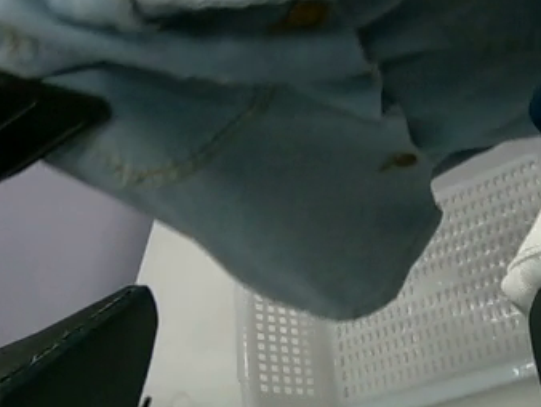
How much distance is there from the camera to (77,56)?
30.1 cm

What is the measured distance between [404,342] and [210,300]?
31.3cm

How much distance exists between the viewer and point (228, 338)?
0.802 metres

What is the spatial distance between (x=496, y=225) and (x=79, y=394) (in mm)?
535

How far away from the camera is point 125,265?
3.350ft

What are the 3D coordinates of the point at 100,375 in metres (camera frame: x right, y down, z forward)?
(-0.031, 0.032, 0.121)

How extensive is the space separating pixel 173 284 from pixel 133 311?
2.586 feet

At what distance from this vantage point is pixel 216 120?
0.316 m

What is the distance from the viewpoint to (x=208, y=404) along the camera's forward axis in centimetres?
78.6

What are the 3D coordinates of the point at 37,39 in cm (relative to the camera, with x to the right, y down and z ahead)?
(-10.3, -7.3, 29.2)

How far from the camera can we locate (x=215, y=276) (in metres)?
0.858

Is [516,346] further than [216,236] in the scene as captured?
Yes

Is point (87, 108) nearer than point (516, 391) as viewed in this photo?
Yes

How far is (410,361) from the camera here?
0.604 m

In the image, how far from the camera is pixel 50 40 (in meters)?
0.283

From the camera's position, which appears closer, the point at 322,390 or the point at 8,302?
the point at 322,390

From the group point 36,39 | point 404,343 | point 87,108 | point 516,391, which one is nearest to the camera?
point 36,39

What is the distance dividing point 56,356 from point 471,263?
0.538m

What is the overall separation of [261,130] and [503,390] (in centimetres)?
36.4

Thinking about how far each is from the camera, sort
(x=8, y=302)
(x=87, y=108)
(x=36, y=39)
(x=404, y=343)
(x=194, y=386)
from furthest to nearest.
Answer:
(x=8, y=302), (x=194, y=386), (x=404, y=343), (x=87, y=108), (x=36, y=39)

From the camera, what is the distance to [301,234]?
1.141ft

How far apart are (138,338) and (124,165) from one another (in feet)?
0.691

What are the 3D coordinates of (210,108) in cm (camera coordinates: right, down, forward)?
(-2.9, -4.7, 31.5)
